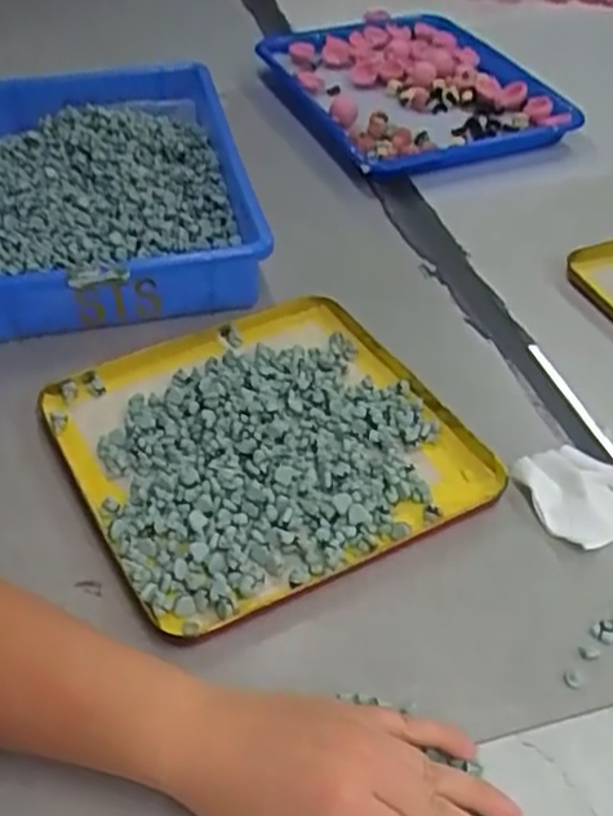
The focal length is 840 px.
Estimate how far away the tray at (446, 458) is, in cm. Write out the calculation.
Edges: (97, 529), (418, 379)
Real size ~ 23.9 cm
Size in pixels = sqrt((418 - 97)**2 + (529 - 379)**2) = 354 px
Depth = focal length * real size / size in pixels = 840 * 23.9 / 354 = 56.7 cm
